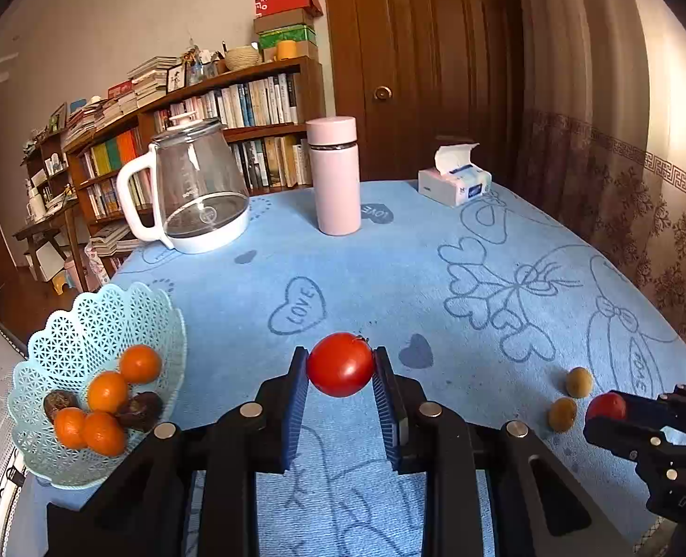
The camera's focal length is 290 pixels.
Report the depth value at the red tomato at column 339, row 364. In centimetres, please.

10.6

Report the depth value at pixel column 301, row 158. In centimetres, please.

105.5

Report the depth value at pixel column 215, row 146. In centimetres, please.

35.5

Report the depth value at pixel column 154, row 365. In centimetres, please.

19.8

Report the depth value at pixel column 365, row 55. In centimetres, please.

92.1

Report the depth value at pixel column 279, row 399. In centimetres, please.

8.5

